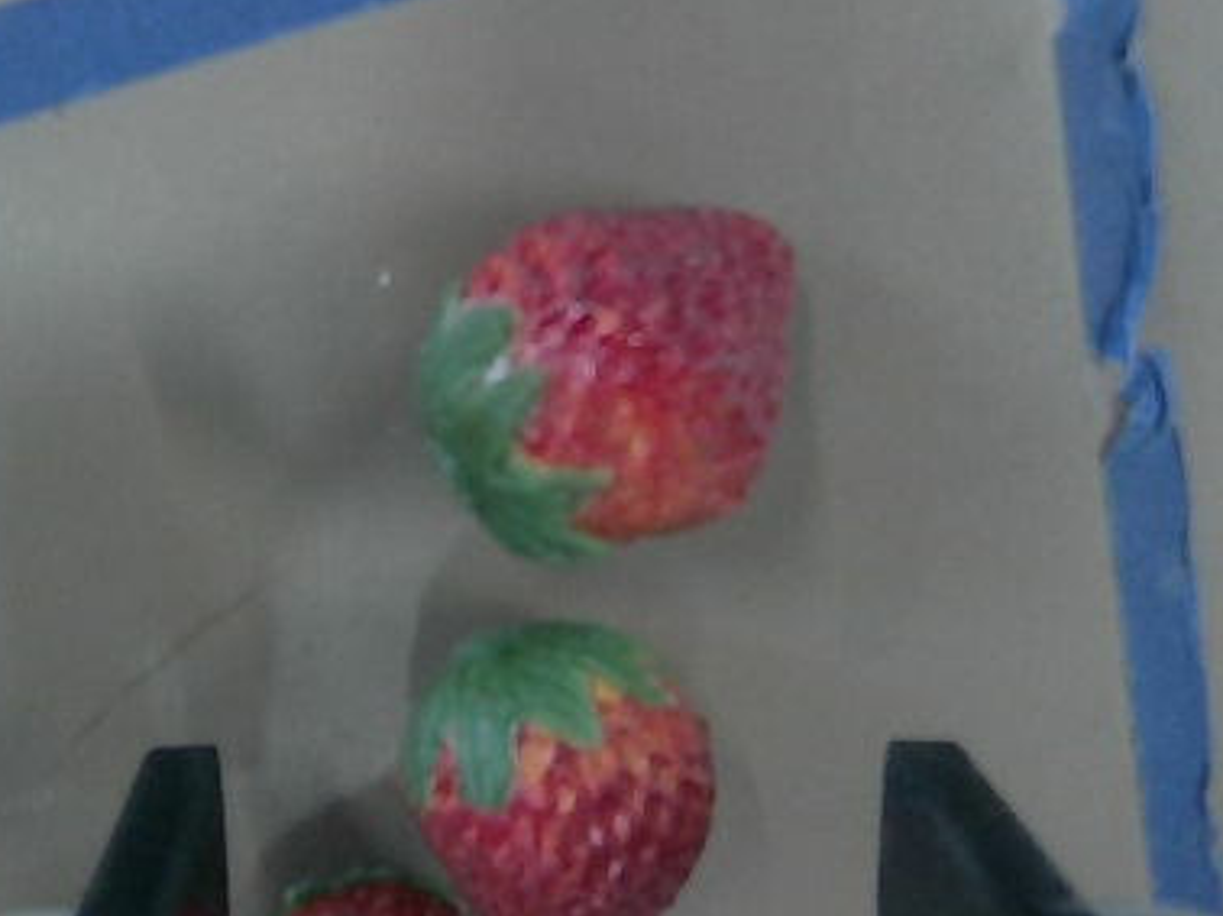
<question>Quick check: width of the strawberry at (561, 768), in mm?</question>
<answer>31</answer>
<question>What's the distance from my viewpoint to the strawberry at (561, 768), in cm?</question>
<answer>14.1</answer>
